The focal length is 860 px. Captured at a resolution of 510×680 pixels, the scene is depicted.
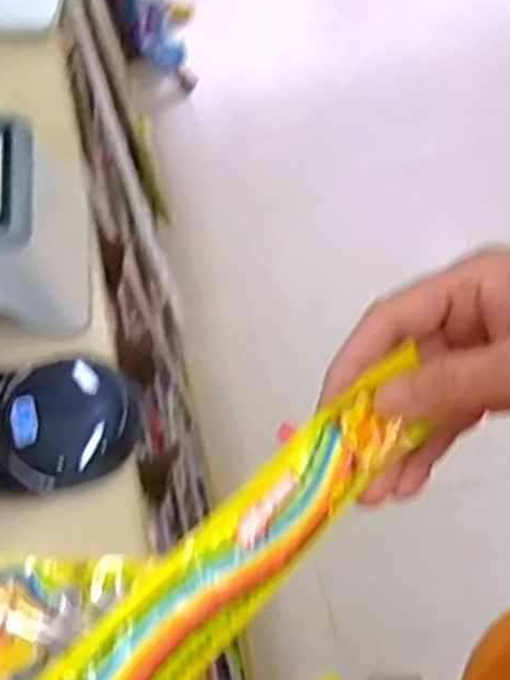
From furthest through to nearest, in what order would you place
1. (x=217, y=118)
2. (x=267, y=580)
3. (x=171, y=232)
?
1. (x=217, y=118)
2. (x=171, y=232)
3. (x=267, y=580)

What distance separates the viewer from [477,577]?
1.432 meters

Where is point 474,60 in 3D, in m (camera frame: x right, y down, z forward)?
(0.453, -0.573, 1.824)

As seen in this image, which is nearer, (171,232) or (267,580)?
(267,580)

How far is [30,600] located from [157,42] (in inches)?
59.61

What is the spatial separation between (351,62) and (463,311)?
5.366ft

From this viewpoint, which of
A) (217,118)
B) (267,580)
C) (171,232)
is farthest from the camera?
(217,118)

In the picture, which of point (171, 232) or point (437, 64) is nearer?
point (171, 232)

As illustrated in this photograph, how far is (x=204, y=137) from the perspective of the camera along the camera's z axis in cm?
174.2

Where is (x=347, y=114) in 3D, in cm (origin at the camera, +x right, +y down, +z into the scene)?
(19.5, -47.0, 184.7)

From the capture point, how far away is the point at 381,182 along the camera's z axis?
1851 millimetres

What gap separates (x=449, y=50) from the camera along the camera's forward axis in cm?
182.7

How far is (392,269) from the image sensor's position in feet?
6.022

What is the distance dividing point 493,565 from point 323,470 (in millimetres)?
1231

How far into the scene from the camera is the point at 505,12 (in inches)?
71.45

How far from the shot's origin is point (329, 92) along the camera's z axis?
1843 millimetres

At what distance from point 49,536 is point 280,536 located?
21.1cm

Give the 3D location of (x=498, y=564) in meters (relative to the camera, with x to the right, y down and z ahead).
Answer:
(0.411, 0.381, 1.429)

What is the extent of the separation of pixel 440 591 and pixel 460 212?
821mm

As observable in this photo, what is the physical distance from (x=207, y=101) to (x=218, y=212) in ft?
1.051

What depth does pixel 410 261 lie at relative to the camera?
1.836 m

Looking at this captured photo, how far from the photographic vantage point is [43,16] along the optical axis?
621 mm
